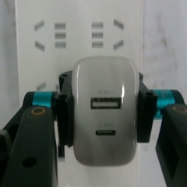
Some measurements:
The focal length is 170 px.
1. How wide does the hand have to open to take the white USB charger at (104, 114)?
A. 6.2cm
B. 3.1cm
B
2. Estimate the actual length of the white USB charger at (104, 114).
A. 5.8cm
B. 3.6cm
A
